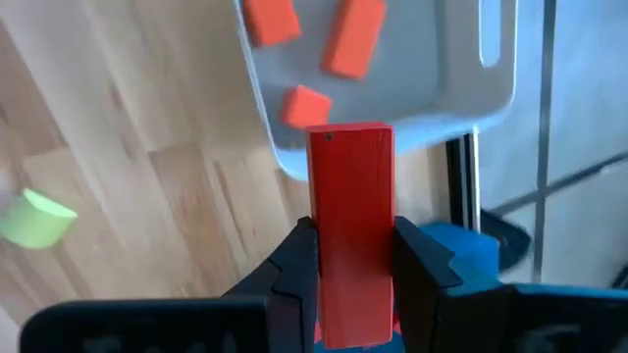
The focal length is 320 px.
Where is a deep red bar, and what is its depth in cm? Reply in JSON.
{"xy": [349, 148], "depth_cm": 9.0}
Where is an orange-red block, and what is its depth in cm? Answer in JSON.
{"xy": [351, 42], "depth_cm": 24.1}
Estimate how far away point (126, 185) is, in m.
0.24
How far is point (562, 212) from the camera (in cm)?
195.2
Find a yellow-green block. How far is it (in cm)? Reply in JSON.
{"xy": [35, 222], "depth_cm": 21.4}
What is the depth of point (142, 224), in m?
0.26
